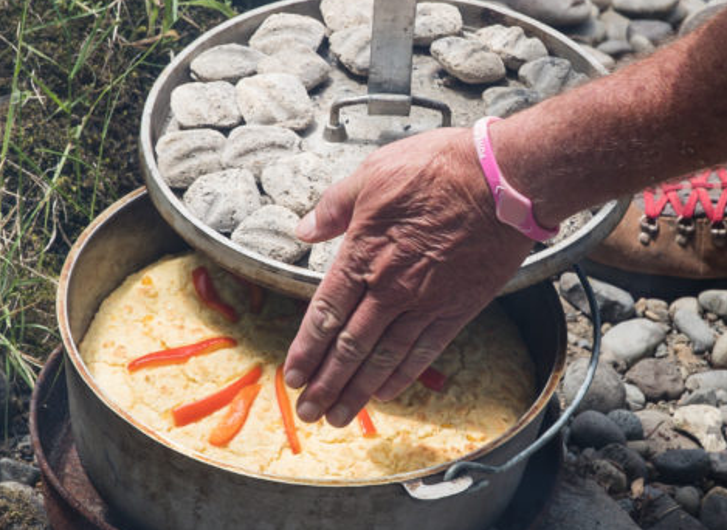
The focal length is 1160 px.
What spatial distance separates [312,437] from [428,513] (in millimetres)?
372

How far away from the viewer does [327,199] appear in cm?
248

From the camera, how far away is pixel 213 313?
9.91ft

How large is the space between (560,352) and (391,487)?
60 cm

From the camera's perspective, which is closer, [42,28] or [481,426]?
[481,426]

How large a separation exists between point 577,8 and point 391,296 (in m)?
2.68

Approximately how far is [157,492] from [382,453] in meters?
0.53

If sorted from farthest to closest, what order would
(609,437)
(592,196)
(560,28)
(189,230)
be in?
1. (560,28)
2. (609,437)
3. (189,230)
4. (592,196)

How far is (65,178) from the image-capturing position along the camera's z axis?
11.9 ft

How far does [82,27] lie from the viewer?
4007 mm

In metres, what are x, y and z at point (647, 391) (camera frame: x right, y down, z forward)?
(0.88, 0.39, 3.58)

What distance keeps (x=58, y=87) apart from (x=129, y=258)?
986 mm

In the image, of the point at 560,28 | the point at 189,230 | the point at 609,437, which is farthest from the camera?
the point at 560,28

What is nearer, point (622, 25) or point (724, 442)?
point (724, 442)

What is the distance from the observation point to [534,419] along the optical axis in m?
2.56

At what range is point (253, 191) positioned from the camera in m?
2.79

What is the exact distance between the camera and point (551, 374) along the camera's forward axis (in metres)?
2.69

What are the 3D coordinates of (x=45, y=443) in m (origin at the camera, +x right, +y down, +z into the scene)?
(-0.84, 0.47, 3.08)

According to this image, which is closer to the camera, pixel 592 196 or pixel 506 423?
pixel 592 196

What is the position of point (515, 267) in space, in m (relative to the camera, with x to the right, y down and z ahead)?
(0.32, 0.00, 2.43)

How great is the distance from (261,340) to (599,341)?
0.85m

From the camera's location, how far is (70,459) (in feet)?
10.0

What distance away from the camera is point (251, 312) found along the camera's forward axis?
3047 mm
